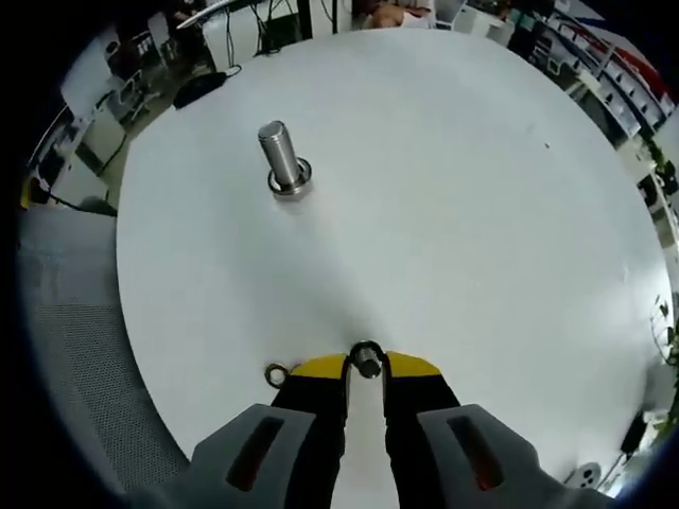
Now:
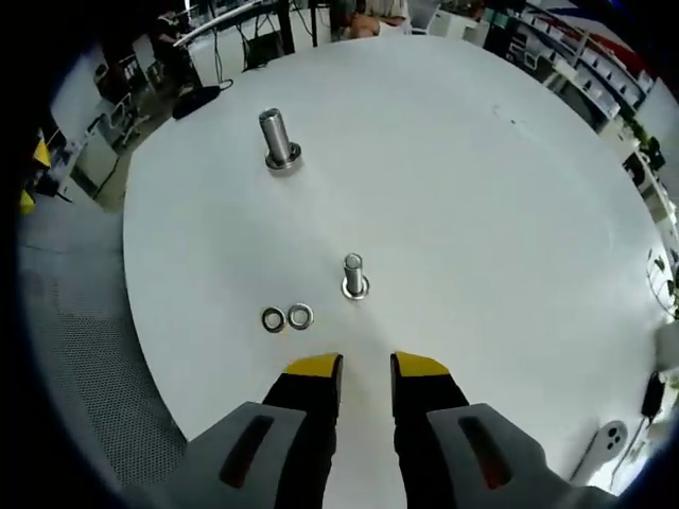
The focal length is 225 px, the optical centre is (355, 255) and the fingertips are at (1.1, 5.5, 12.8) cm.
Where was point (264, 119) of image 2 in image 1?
[265, 138]
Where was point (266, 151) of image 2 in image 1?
[269, 170]
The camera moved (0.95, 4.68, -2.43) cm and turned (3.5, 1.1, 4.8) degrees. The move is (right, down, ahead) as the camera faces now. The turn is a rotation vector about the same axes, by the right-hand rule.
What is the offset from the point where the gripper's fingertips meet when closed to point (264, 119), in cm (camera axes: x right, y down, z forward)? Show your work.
Same point in image 1: (265, 138)
Lens distortion: too large to triangulate
Depth: about 14.2 cm
Right of the camera: about -7.1 cm
Down from the camera: about -10.6 cm
Offset = (right, down, depth) - fingertips = (-7.1, -10.6, 14.2) - (1.1, 5.5, 12.8) = (-8.2, -16.1, 1.4) cm
Would closing now pinch that exact spot? no
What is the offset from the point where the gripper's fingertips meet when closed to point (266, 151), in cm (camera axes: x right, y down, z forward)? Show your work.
Same point in image 1: (269, 170)
Lens distortion: too large to triangulate
Depth: about 21.4 cm
Right of the camera: about -9.8 cm
Down from the camera: about -11.4 cm
Offset = (right, down, depth) - fingertips = (-9.8, -11.4, 21.4) - (1.1, 5.5, 12.8) = (-10.9, -16.9, 8.6) cm
Would closing now pinch that exact spot? no
